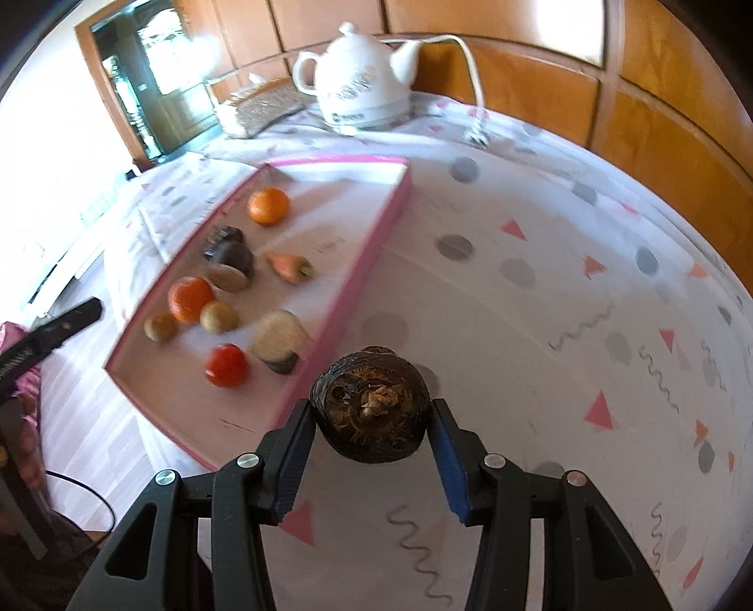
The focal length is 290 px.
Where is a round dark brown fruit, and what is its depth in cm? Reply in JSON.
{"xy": [370, 399], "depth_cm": 10.5}
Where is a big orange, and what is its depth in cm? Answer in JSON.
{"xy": [189, 293], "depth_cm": 19.1}
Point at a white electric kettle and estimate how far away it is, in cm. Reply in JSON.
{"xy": [362, 79], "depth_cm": 29.9}
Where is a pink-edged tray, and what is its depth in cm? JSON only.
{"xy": [346, 202], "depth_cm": 26.6}
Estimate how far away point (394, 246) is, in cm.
22.6
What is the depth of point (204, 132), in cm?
287.0
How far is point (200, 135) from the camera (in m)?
2.82
